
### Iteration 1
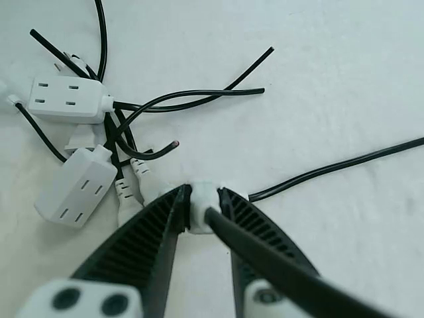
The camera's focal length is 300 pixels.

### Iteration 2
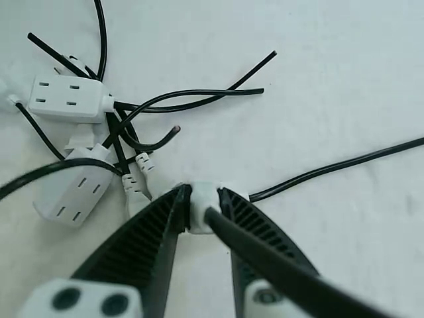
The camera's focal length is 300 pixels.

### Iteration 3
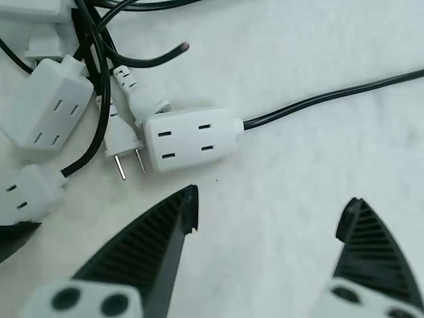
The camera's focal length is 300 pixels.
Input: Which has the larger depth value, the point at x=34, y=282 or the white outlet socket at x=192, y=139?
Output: point at x=34, y=282
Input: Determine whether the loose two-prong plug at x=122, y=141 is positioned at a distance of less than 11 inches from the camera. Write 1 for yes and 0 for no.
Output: 1
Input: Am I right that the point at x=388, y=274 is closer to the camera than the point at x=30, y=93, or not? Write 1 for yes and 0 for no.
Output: 1
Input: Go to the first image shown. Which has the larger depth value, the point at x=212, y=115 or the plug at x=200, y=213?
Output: point at x=212, y=115
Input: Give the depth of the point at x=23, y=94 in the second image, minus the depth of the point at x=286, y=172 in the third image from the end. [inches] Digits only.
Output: 1.7
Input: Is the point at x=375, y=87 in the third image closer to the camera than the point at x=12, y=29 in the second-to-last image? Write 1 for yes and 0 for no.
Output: 1
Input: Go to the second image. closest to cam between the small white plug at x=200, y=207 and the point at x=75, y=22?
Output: small white plug at x=200, y=207
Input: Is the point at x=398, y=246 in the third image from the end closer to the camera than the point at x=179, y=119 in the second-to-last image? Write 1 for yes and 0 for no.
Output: 1
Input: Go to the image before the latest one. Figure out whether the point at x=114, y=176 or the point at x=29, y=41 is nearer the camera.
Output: point at x=114, y=176
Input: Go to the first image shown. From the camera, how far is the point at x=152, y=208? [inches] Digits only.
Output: 4.5
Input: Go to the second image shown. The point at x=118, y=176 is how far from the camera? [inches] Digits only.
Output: 8.7
